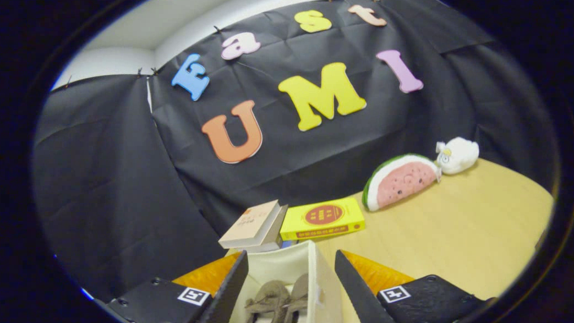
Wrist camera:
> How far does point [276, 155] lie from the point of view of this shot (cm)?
around 88.9 cm
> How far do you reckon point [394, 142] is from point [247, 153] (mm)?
around 759 mm
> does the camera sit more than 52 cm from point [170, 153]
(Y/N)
Y
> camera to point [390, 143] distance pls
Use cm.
around 77.4 cm
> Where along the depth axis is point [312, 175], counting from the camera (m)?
around 0.866 m
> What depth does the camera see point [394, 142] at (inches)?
around 30.4 in
